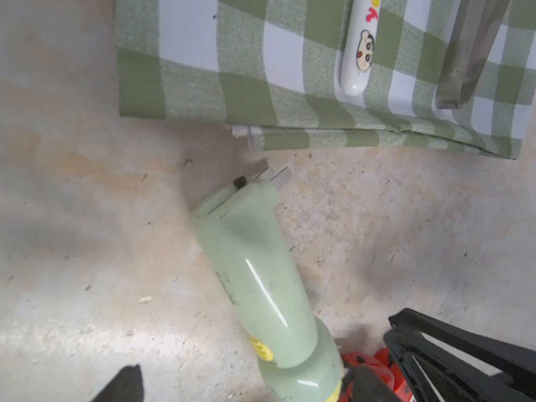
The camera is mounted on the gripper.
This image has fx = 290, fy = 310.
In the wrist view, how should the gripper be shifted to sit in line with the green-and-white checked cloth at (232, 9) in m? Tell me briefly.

0.002 metres to the left and 0.103 metres up, roughly.

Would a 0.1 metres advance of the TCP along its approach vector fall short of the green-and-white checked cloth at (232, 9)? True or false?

false

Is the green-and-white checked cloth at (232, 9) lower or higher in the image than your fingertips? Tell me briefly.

The green-and-white checked cloth at (232, 9) is higher in the image.

